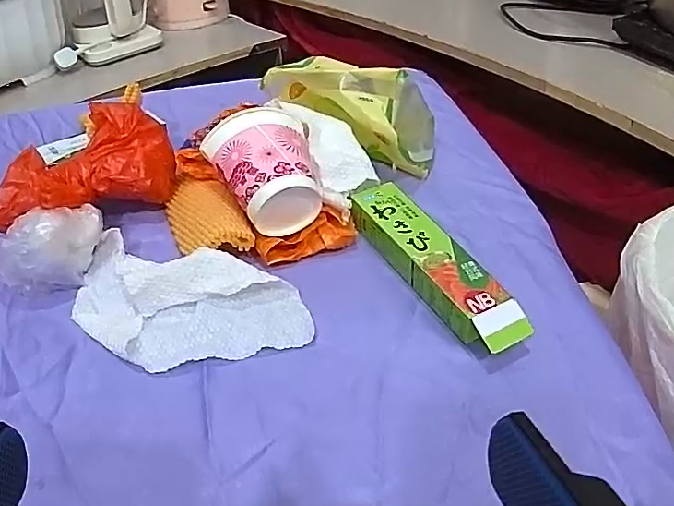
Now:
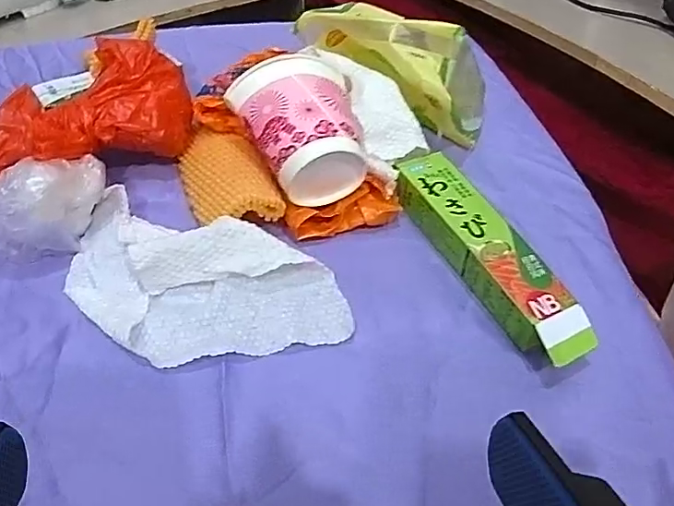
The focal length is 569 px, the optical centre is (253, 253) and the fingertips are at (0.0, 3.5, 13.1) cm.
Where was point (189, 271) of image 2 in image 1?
[175, 294]
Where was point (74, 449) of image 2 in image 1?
[85, 442]
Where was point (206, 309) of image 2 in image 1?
[191, 325]
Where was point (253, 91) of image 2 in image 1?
[223, 142]
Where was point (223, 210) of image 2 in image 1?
[202, 243]
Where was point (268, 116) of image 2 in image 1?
[236, 162]
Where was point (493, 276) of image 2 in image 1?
[435, 281]
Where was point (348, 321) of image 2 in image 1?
[310, 328]
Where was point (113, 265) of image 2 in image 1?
[112, 294]
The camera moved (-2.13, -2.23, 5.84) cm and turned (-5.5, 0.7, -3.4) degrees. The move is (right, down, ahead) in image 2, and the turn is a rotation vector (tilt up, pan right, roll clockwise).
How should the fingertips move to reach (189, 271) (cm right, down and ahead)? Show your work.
Same point in image 1: (175, 294)
Lens distortion: small
Without the rotation = (175, 294) rotated by (5.5, -0.7, 3.4) degrees = (167, 234)
Parallax in y = 234 - 271 = -37 px
Pixels from centre = 234 - 253 = -19 px
Depth = (focal length * move down - pixels from centre * move ahead) / parallax = (569 * (-2.23) - (-19) * 5.84) / (-37) = (-1268.87 - (-110.96)) / (-37) = -1157.91 / (-37) = 31.3 cm
Right of the camera = (x - centre x) * depth / focal length = (189 - 253) * 31.3 / 569 = -3.5 cm
Down from the camera = (y - centre y) * depth / focal length = (271 - 253) * 31.3 / 569 = 1.0 cm
Offset = (right, down, depth) - fingertips = (-3.5, 1.0, 31.3) - (0.0, 3.5, 13.1) = (-3.5, -2.5, 18.2) cm
Between the fingers? no
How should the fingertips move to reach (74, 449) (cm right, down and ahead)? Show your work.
Same point in image 1: (85, 442)
Lens distortion: significant, but it mostly cancels in the depth
Without the rotation = (85, 442) rotated by (5.5, -0.7, 3.4) degrees = (73, 374)
Parallax in y = 374 - 449 = -75 px
Pixels from centre = 374 - 253 = 121 px
Depth = (focal length * move down - pixels from centre * move ahead) / parallax = (569 * (-2.23) - 121 * 5.84) / (-75) = (-1268.87 - 706.64) / (-75) = -1975.51 / (-75) = 26.3 cm
Right of the camera: about -9.0 cm
Down from the camera: about 9.8 cm
Offset = (right, down, depth) - fingertips = (-9.0, 9.8, 26.3) - (0.0, 3.5, 13.1) = (-9.0, 6.3, 13.2) cm
Between the fingers? no
